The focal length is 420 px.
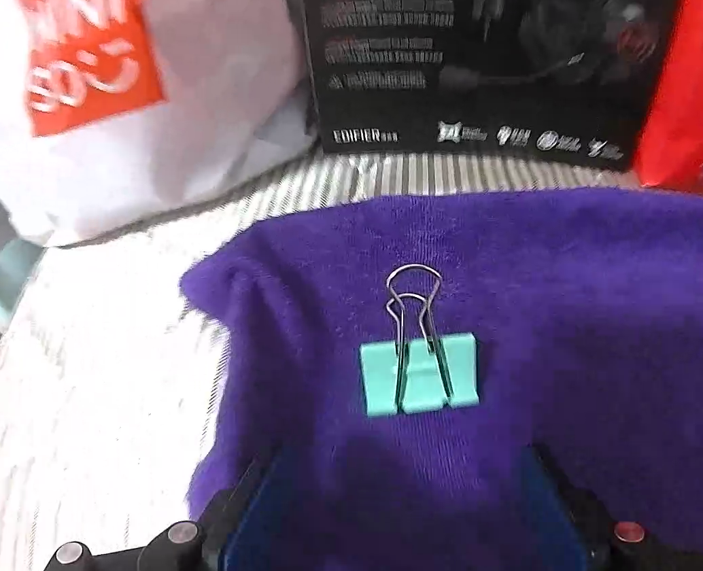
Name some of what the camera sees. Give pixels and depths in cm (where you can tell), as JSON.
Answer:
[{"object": "teal binder clip", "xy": [419, 374], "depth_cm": 14.5}, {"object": "white shopping bag", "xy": [93, 54]}, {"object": "purple towel", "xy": [616, 414], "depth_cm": 13.6}, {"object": "black headset box", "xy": [481, 13], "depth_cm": 18.2}]

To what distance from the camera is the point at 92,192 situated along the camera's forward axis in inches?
8.19

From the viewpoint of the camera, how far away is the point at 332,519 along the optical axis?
12.6cm

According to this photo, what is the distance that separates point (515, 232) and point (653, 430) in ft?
0.348

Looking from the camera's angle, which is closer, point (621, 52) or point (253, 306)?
point (253, 306)

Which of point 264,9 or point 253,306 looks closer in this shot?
point 253,306

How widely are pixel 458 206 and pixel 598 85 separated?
0.440 ft

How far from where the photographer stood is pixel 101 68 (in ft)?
0.484

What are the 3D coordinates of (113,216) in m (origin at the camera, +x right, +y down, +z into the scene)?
(-0.150, -0.047, 0.230)

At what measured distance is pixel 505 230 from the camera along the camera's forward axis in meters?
0.176

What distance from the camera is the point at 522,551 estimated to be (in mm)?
111

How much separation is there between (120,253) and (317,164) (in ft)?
0.465

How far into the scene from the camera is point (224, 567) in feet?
0.211

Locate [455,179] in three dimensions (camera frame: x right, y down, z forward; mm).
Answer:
(62, -66, 244)

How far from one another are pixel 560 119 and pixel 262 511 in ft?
0.840

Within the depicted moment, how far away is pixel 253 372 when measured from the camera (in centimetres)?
14.0

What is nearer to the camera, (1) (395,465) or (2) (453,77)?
(1) (395,465)

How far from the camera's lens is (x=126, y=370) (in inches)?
7.38
